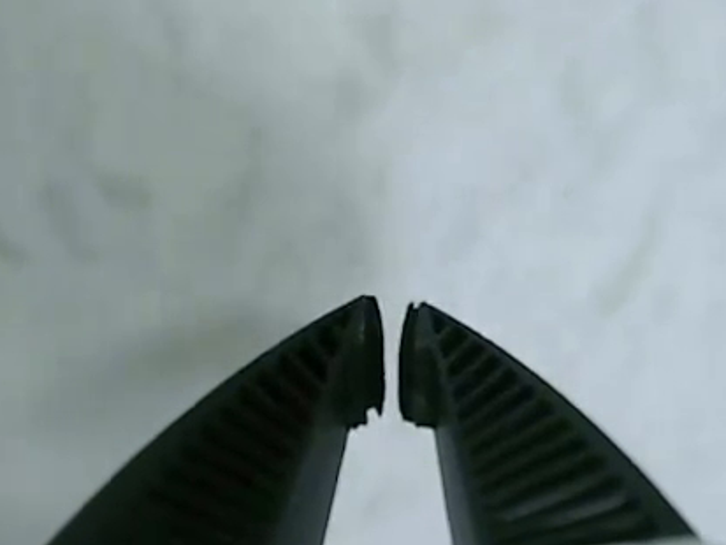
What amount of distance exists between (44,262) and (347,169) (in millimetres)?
60

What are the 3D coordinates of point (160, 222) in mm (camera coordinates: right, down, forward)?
(-39, -10, 159)

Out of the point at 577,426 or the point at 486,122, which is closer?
the point at 577,426

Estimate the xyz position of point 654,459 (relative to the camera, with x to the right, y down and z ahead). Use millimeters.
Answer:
(68, 44, 182)

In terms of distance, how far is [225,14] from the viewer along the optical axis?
0.156 m

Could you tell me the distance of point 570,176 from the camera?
0.565 feet

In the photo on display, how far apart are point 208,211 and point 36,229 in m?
0.031

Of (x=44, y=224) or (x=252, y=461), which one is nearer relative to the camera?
(x=252, y=461)

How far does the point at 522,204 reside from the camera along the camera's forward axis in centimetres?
17.1

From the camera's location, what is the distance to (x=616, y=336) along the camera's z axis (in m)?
0.179

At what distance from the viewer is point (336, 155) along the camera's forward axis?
0.163 meters

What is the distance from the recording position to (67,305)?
15.8 cm

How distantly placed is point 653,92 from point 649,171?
18 millimetres

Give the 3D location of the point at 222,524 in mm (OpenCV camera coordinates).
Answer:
(-16, 28, 92)

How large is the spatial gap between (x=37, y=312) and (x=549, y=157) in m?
0.108

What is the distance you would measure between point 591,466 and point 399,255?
8.1cm

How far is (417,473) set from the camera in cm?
17.3

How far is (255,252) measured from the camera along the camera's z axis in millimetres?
163

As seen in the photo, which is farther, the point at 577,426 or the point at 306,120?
the point at 306,120

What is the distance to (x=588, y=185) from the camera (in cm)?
17.3

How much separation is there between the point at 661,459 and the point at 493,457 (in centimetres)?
10.3
